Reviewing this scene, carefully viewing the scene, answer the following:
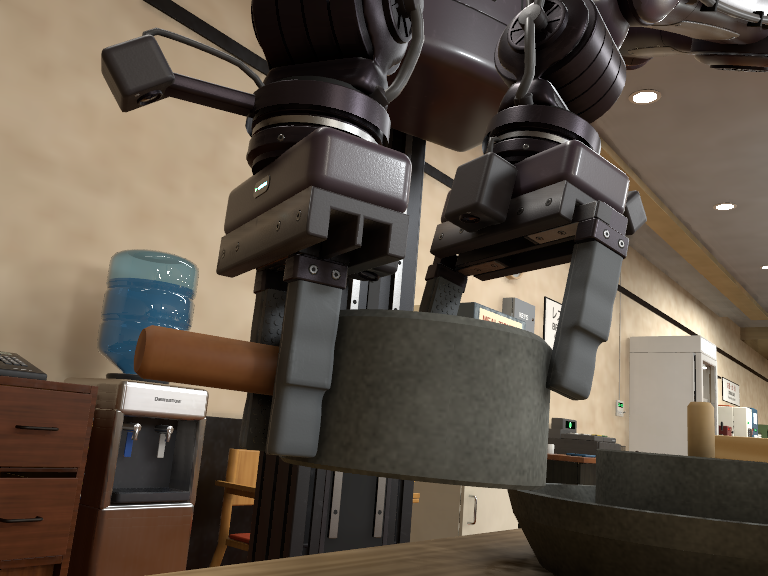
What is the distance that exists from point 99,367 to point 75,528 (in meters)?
0.541

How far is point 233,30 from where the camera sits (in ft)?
9.063

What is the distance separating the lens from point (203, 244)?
8.460 ft

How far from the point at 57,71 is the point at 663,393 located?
5502mm

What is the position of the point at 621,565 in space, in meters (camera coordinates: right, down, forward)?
(0.123, 0.144, 0.355)

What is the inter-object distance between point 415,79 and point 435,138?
150 millimetres

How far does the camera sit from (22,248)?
6.722 feet

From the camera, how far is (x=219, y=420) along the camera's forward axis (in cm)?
256.2

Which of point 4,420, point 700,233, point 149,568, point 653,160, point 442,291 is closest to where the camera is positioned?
point 442,291

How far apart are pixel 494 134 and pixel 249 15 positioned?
2.715 meters

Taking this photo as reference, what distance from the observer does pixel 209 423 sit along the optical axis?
8.285 ft

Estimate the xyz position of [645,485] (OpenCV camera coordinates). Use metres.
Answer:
(0.152, 0.115, 0.399)

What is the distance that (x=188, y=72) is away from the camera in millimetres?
2573

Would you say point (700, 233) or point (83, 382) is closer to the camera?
point (83, 382)

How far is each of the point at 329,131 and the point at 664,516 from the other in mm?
244

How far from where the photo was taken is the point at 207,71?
8.676 ft

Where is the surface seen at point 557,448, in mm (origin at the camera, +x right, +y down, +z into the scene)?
(1138, 1053, 4493)

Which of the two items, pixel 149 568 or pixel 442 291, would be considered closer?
pixel 442 291

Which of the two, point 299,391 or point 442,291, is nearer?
point 299,391

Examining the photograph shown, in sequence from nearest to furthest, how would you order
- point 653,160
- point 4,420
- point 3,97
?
1. point 4,420
2. point 3,97
3. point 653,160

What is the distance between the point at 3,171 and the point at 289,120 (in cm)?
204.3

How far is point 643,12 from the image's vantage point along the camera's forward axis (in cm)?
42.2

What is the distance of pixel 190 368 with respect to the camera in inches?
10.99
